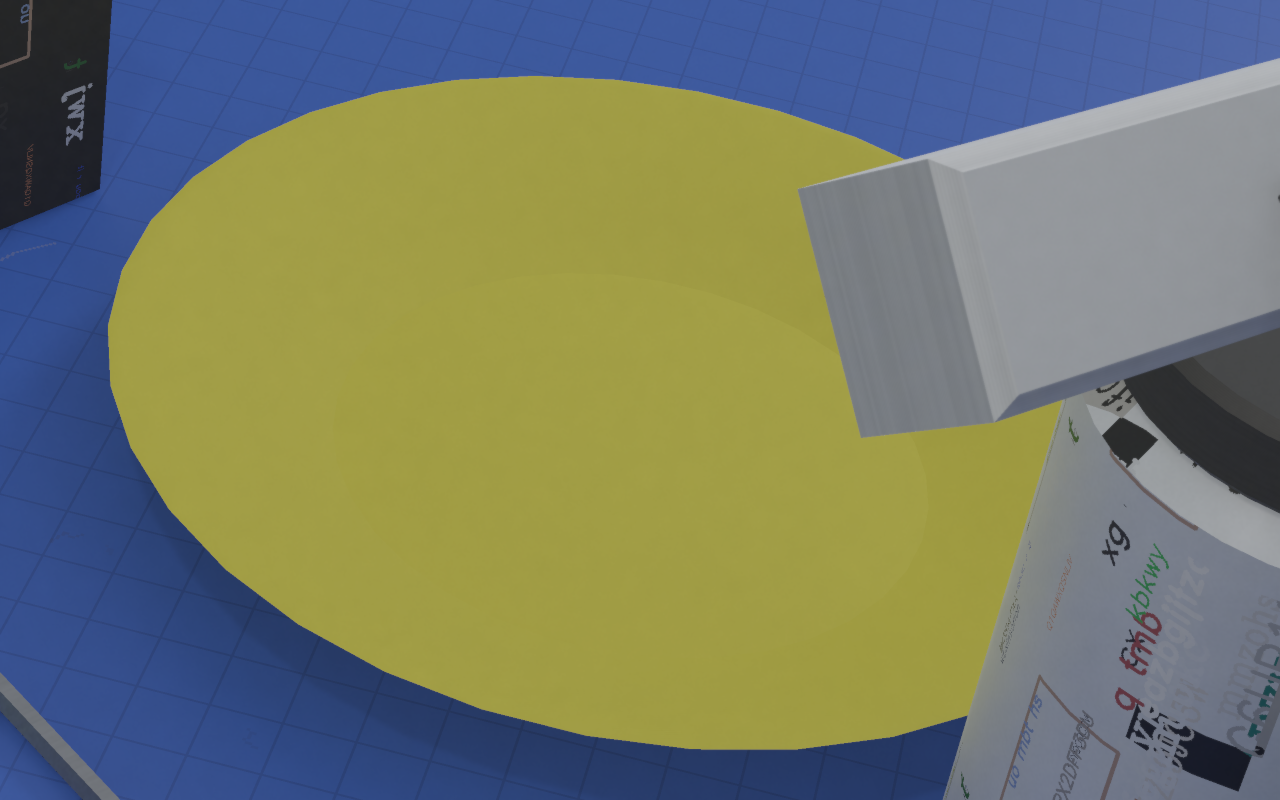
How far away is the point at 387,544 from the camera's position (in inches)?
24.43

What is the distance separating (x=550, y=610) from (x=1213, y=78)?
0.30m

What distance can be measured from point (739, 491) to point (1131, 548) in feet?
0.58

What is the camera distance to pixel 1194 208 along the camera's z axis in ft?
1.01

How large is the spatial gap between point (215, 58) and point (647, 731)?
256 mm

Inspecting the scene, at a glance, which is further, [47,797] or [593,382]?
[593,382]

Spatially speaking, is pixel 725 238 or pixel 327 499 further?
pixel 725 238

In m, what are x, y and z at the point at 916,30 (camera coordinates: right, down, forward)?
(0.070, -0.093, 0.813)

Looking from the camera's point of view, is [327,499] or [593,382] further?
[593,382]

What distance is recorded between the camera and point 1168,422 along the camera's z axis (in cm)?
47.2

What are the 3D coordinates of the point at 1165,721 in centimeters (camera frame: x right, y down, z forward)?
(7.9, 4.9, 48.8)

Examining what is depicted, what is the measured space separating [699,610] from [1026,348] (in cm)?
32.6

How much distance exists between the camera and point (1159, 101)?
310mm

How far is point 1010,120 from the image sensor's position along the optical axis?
78.6 cm

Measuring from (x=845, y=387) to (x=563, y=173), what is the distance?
82 millimetres

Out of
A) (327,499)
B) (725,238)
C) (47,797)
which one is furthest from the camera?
(725,238)

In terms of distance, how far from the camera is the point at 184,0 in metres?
0.77

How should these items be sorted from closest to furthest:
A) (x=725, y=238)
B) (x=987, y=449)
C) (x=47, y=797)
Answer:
(x=47, y=797) → (x=987, y=449) → (x=725, y=238)

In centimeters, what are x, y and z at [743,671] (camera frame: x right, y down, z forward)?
(1.9, 5.1, 60.4)

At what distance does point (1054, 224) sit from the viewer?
30.0 centimetres

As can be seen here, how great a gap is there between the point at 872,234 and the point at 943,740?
315 millimetres

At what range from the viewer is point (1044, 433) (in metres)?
0.66

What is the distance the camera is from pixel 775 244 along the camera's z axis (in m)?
0.71
